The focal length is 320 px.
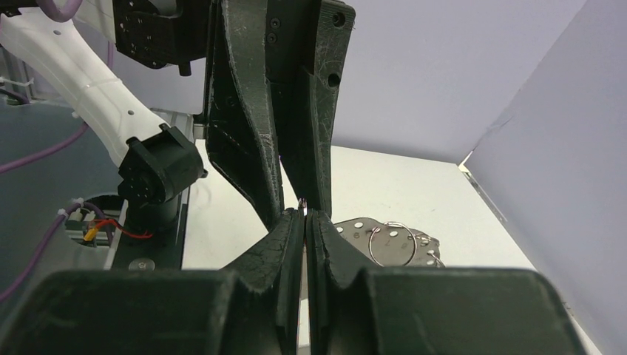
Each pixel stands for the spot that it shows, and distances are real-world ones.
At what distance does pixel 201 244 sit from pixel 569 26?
2.847 feet

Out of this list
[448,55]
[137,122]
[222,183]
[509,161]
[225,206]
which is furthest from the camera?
[509,161]

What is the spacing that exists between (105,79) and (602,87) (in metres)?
0.857

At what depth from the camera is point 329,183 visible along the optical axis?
0.160 meters

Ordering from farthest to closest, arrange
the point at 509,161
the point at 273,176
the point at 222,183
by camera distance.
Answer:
the point at 509,161 > the point at 222,183 > the point at 273,176

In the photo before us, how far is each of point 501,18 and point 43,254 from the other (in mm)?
875

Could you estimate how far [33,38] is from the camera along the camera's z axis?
346mm

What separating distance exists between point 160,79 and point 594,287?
36.71 inches

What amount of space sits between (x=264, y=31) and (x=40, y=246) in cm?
41.4

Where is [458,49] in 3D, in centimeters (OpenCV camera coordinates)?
(31.8, -27.5, 68.7)

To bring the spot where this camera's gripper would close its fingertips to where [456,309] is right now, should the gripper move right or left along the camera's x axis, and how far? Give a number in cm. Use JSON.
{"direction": "right", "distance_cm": 1.7}

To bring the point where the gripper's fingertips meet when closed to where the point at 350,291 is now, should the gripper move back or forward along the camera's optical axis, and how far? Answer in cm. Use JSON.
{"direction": "back", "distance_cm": 10.7}

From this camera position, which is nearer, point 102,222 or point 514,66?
point 102,222

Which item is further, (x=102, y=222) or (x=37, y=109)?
(x=37, y=109)

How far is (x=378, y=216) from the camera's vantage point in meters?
0.639

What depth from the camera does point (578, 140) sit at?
2.164 ft

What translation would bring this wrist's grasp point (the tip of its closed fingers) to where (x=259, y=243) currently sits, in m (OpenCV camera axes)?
(-0.013, 0.003, -0.049)

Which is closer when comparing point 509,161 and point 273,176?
point 273,176

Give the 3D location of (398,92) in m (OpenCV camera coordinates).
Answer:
(0.201, -0.194, 0.734)

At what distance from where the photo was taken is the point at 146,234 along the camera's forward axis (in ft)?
1.428

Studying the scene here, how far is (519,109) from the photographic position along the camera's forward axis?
2.596ft

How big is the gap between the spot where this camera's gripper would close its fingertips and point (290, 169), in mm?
33

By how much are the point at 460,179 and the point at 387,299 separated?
0.918 metres

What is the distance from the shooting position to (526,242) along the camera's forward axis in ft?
2.454

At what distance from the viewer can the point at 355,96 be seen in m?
0.721

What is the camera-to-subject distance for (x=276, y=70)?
0.558 feet

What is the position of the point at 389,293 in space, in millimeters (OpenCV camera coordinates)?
(8, 12, 34)
